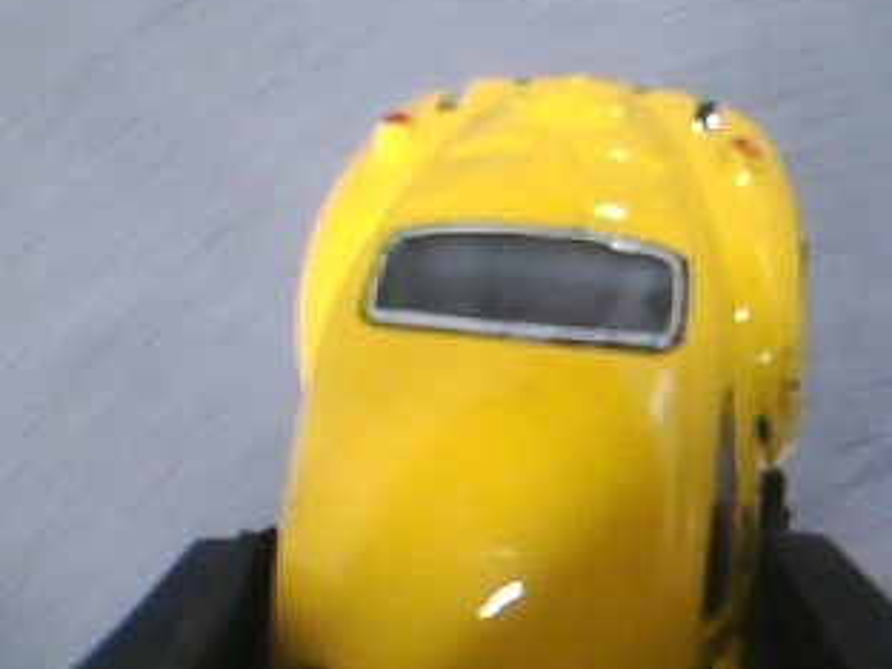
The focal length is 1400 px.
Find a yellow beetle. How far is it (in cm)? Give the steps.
Location: (550, 295)
Edges: (280, 554), (744, 593)
Size in pixels = sqrt((744 - 280)^2 + (593 - 554)^2) = 466 px
Physical size: about 3.6 cm
Distance from the camera = focal length * physical size / size in pixels = 1400 * 3.6 / 466 = 10.8 cm
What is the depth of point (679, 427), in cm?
10.7
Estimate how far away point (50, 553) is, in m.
0.34
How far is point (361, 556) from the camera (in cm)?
10.5
